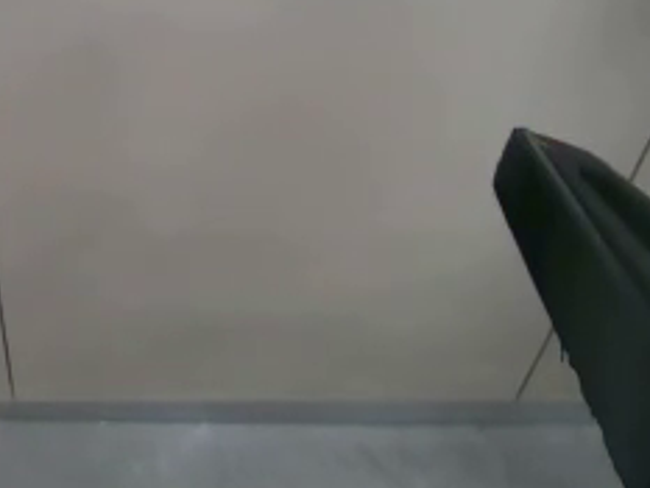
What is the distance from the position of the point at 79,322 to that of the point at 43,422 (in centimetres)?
21.5

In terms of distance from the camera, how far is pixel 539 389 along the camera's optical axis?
2.595ft

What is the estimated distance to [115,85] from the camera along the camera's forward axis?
1.577ft

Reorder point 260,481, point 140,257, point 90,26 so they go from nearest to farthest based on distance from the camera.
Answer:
point 90,26 < point 140,257 < point 260,481

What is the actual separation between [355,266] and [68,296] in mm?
194

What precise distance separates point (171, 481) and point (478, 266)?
33.0 cm

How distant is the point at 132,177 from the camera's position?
0.53 m

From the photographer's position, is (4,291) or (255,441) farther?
(255,441)

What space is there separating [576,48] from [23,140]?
0.30 m

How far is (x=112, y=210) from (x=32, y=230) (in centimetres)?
5.4

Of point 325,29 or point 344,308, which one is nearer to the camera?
point 325,29

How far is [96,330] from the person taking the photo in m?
0.64

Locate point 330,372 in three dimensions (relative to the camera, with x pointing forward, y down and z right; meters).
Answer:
(0.728, 0.098, 0.002)

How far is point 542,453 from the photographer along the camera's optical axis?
890 millimetres

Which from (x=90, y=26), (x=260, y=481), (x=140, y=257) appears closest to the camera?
(x=90, y=26)

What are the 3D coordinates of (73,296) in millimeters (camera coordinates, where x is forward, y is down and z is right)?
(606, 37, -169)

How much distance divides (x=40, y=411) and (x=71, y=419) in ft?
0.10

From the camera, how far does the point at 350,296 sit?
2.158 feet

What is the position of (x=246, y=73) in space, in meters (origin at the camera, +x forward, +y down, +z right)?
(0.493, -0.091, -0.042)

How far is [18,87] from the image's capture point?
1.535ft

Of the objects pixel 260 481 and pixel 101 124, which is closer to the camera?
pixel 101 124

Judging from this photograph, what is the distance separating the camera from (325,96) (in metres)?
0.52

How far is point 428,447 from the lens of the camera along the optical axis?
2.860ft
